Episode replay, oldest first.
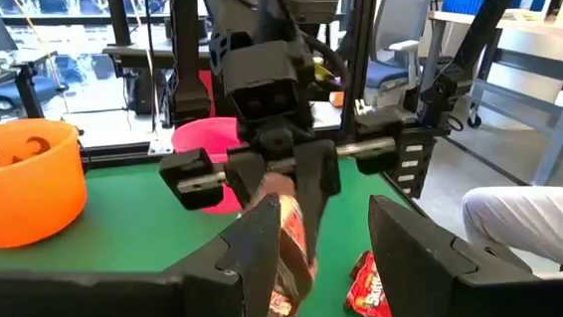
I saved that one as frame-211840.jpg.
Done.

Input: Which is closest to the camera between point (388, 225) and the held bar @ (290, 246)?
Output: point (388, 225)
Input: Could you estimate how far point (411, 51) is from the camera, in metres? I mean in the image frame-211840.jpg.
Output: 2.4 m
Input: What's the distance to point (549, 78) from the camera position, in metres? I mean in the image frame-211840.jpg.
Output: 2.3 m
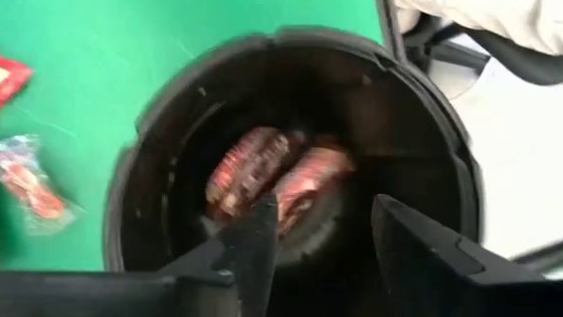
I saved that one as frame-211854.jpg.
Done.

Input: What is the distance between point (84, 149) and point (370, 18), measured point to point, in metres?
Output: 0.3 m
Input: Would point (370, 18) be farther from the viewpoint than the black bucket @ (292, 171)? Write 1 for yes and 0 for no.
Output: 1
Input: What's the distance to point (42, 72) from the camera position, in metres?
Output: 0.2 m
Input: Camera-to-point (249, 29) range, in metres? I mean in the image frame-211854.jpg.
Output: 0.3 m
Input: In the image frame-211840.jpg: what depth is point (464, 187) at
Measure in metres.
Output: 2.1 m
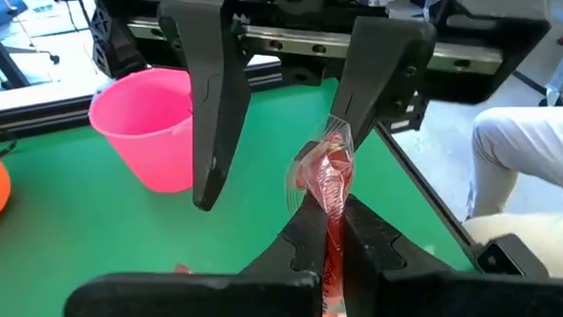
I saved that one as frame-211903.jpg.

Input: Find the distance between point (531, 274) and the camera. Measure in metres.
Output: 0.3 m
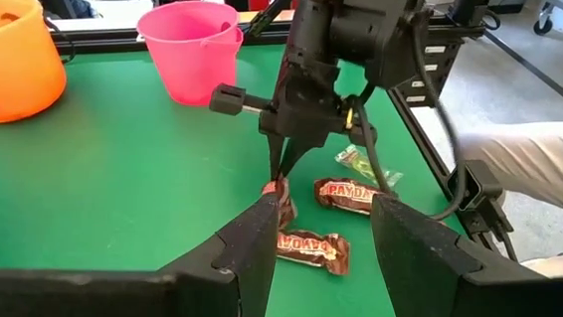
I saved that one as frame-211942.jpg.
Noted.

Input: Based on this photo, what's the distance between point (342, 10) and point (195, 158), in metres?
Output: 0.3 m
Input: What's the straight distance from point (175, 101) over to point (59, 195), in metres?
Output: 0.2 m
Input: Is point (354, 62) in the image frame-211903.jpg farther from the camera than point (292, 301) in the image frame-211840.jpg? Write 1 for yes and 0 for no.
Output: 0
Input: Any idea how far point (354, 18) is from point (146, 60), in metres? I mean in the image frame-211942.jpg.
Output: 0.5 m
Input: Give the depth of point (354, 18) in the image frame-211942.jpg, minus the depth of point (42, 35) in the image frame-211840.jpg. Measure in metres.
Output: -2.5 m
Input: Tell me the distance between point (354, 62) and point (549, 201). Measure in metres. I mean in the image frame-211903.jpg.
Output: 1.6 m
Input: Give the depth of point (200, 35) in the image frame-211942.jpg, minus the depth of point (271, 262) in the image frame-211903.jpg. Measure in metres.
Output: 0.5 m
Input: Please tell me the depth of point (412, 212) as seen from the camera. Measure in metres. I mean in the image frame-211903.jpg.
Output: 0.4 m
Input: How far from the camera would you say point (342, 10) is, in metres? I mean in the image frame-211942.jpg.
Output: 0.3 m
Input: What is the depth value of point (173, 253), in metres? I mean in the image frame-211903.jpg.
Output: 0.4 m
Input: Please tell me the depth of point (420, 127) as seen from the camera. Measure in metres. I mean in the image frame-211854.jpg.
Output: 0.2 m
